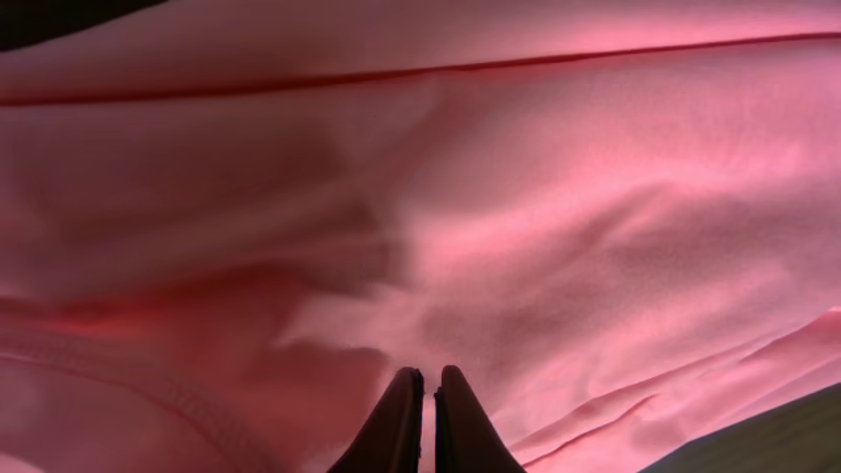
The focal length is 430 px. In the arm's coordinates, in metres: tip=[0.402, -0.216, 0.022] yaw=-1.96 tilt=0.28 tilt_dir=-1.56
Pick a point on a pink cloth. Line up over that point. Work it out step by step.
Pink cloth: at (549, 224)
Going straight down, the gripper lands at: (403, 341)
Offset right in the image ≈ 0.039 m
Offset up in the image ≈ 0.030 m
Image right, in the arm's axes = (cos(yaw), sin(yaw)) = (cos(-1.96), sin(-1.96)) = (-0.379, -0.925)
Image up, in the arm's axes = (-sin(yaw), cos(yaw)) = (0.925, -0.379)
Move = offset right · image right + offset up · image up = 0.039 · (-0.379, -0.925) + 0.030 · (0.925, -0.379) = (0.013, -0.047) m
New position = tip + move = (0.402, -0.216) + (0.013, -0.047) = (0.415, -0.263) m
Distance to move = √(0.013² + (-0.047)²) = 0.049 m
Lined up before moving (within 0.02 m)? 0.049 ≥ 0.02, so no
